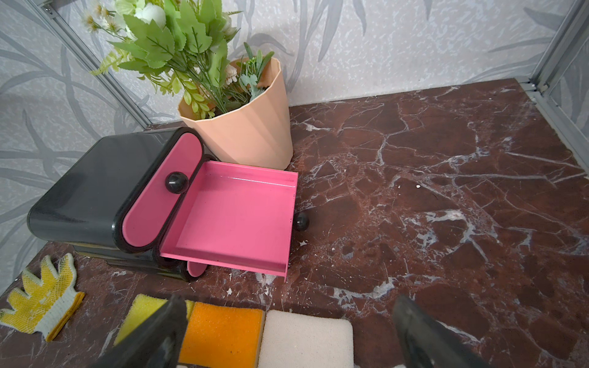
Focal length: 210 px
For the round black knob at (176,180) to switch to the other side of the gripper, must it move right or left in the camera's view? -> right
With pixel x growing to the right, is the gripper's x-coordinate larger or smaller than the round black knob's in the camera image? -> larger
